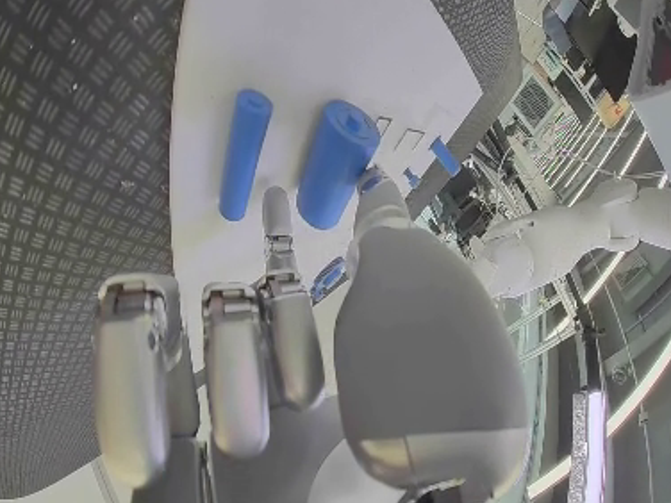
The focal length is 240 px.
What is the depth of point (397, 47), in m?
0.120
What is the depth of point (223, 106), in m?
0.082
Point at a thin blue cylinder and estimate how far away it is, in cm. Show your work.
Position in the image: (247, 152)
Edge pixels: (225, 219), (257, 91)
Size in the image = sqrt((257 - 225)^2 + (219 - 91)^2) = 132 px
Real size: about 5.0 cm
Distance from the camera = focal length * real size / size in the image = 240 * 5.0 / 132 = 9.1 cm
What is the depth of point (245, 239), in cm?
16.2
